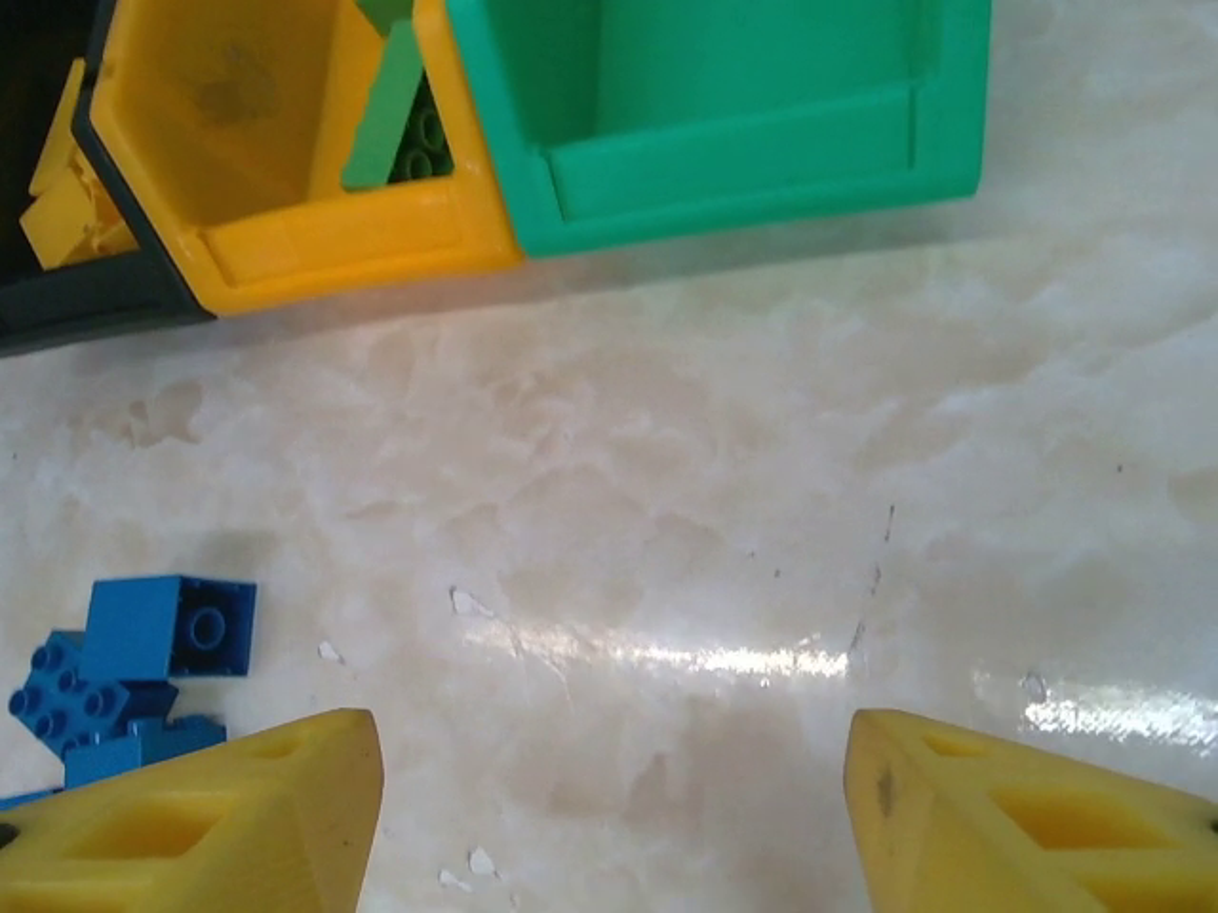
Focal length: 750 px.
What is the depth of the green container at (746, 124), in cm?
18.2
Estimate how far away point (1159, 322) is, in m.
0.182
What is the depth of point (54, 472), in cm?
31.1
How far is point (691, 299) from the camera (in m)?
0.228
